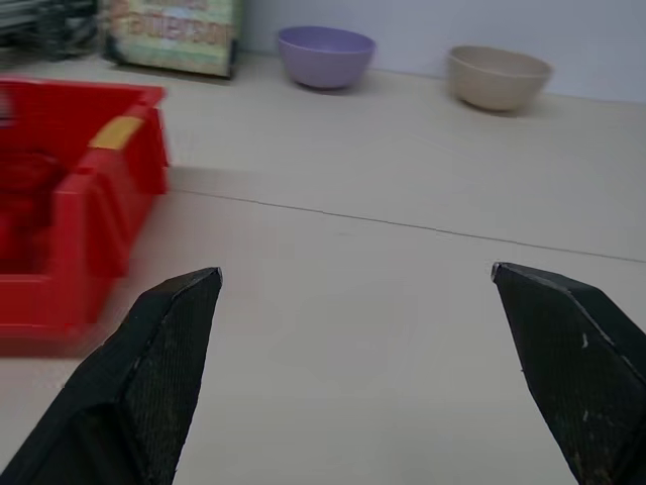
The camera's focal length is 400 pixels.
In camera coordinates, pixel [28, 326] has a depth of 17.2 centimetres.
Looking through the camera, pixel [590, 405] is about 6.7 centimetres away.
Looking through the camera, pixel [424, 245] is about 29.4 centimetres away.
